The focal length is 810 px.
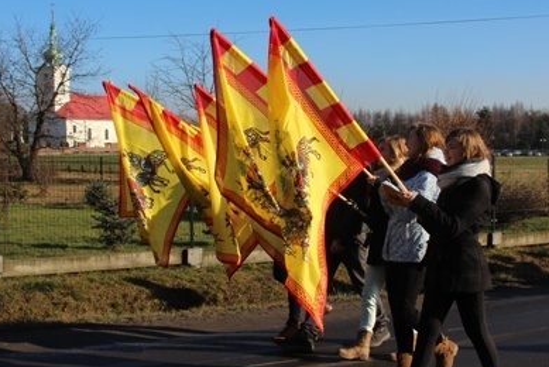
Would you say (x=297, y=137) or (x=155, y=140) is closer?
(x=297, y=137)

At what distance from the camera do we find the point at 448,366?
6202 mm

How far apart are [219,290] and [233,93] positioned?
13.8 feet

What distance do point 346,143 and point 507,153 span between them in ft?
119

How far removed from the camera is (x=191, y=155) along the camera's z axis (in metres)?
9.11

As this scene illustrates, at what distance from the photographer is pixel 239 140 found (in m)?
6.77

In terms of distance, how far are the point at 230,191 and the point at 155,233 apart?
2.84m

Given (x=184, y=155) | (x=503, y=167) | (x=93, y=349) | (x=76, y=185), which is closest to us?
(x=93, y=349)

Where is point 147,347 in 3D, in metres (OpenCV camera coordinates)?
(-1.18, 1.53, 7.61)

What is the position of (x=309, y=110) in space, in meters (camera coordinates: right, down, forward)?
(0.27, -0.56, 6.24)

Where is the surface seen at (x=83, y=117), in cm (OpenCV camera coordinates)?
(-1796, -619, 7638)

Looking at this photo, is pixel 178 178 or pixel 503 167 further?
pixel 503 167

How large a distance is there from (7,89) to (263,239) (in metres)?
35.3

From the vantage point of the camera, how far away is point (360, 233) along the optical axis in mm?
7732

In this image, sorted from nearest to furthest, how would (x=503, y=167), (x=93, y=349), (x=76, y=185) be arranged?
(x=93, y=349) < (x=76, y=185) < (x=503, y=167)

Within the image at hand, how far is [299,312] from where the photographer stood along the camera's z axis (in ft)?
24.5

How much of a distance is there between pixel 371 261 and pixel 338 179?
98 cm

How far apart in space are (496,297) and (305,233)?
5332 mm

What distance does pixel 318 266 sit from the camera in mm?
6244

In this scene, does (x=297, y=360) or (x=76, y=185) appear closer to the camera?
(x=297, y=360)

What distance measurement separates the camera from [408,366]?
6228 millimetres

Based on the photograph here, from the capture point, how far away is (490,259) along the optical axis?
1272 cm

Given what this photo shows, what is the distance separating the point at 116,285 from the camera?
1008cm
